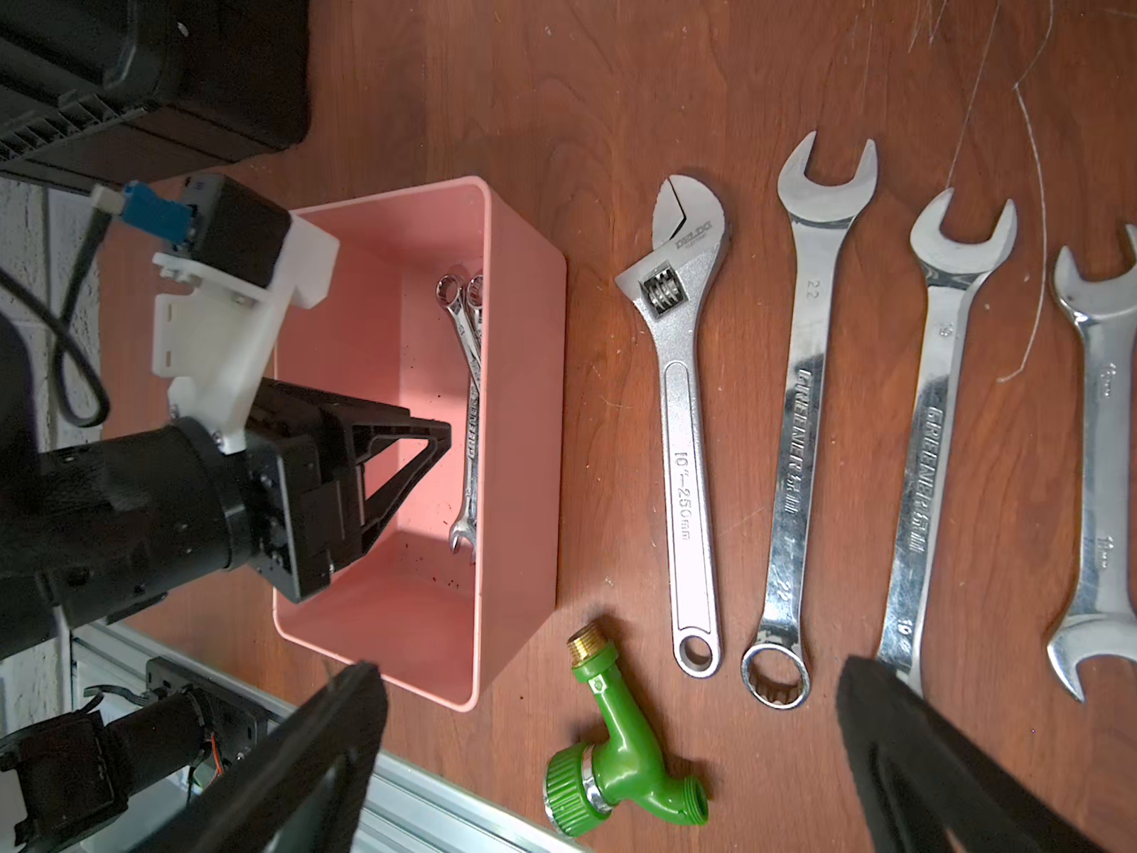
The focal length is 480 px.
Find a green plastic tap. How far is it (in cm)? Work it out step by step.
Pixel: (616, 771)
Edges: (544, 788), (648, 723)
Span in the image = √((648 − 544)² + (788 − 723)²) = 123 px
Actual span ≈ 6.6 cm
Depth = focal length × actual span / span in the image = 480 × 6.6 / 123 = 25.8 cm
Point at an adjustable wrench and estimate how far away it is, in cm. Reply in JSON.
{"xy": [663, 282], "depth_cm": 24.9}
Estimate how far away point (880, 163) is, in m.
0.22
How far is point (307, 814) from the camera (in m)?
0.07
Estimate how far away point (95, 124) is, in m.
0.32
